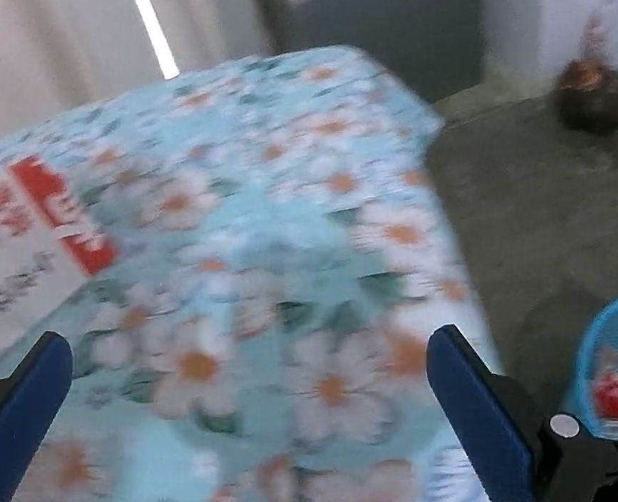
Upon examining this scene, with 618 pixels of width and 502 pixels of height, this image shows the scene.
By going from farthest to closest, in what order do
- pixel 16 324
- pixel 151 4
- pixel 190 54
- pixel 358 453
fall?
pixel 190 54 > pixel 151 4 > pixel 16 324 > pixel 358 453

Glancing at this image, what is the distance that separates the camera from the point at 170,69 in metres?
1.07

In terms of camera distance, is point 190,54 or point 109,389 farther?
point 190,54

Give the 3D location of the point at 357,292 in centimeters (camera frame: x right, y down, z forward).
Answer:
(3.0, 2.6, 27.2)

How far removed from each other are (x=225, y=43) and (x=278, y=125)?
0.85 m

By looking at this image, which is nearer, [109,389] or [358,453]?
[358,453]

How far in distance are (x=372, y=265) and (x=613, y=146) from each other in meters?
1.06

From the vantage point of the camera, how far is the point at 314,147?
1.207 feet

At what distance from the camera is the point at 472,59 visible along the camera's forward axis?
1.12m

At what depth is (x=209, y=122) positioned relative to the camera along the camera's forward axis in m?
0.41

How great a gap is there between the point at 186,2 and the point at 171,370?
1.03 m

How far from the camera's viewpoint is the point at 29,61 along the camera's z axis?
941 millimetres

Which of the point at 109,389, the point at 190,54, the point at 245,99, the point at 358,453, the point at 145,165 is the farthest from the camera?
the point at 190,54

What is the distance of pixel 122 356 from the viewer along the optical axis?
25.2cm

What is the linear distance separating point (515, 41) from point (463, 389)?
133.2cm

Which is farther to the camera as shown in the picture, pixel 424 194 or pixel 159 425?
pixel 424 194

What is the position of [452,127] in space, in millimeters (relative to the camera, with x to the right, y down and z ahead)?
(392, -319, 1104)

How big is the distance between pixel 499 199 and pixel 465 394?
3.038 feet

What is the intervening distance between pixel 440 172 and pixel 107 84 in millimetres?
893

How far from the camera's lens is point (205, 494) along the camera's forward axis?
0.643 ft

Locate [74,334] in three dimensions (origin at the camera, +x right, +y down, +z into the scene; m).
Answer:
(-0.159, 0.061, 0.270)

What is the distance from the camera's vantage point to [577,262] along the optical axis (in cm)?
77.7

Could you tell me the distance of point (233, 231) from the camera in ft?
1.02
